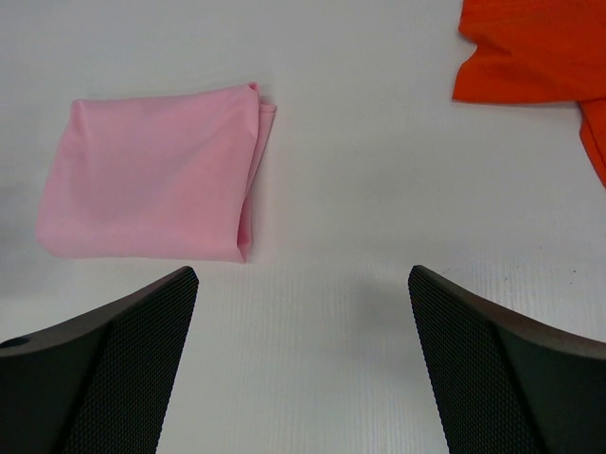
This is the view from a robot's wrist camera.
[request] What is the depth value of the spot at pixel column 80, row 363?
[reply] ~7.4 cm.
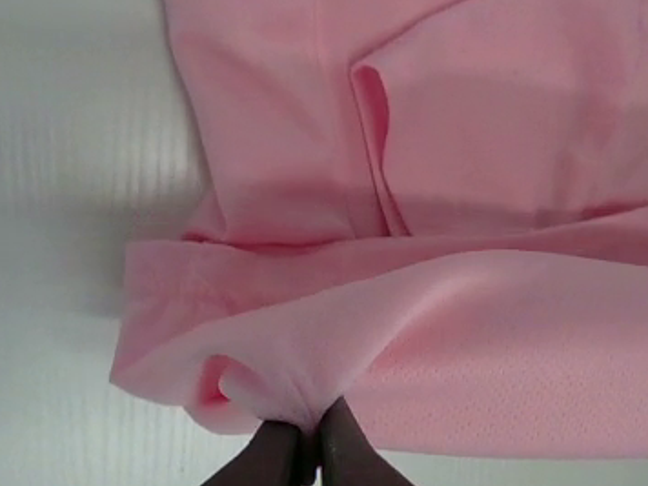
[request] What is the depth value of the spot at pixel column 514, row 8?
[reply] ~28.1 cm.
